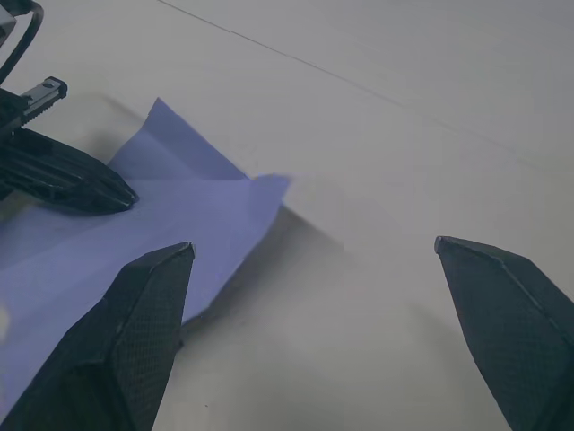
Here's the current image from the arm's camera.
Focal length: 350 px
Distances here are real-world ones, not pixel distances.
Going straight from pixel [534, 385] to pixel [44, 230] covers 23 centimeters.
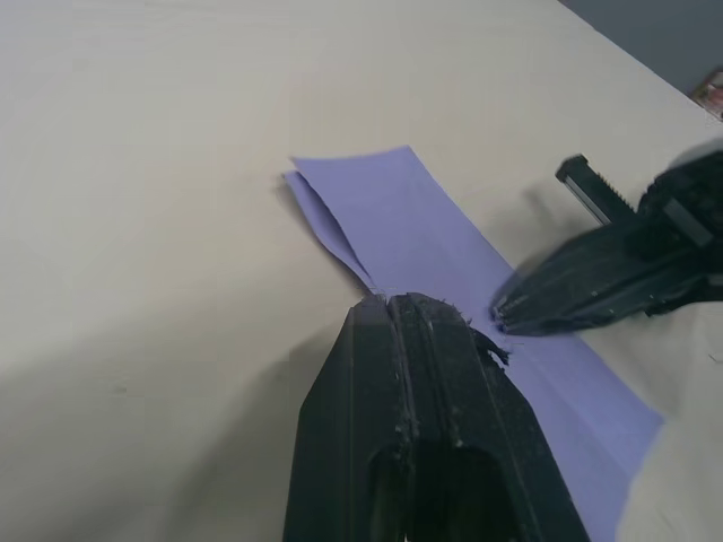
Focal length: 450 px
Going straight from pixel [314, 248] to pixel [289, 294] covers 2 centimeters.
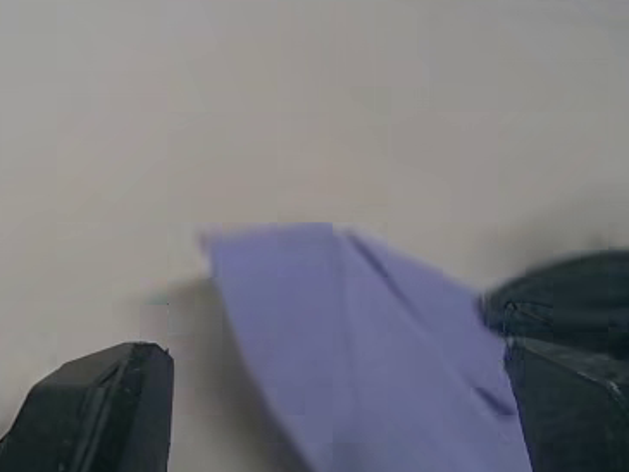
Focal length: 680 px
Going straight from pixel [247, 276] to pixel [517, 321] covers 8 centimeters.
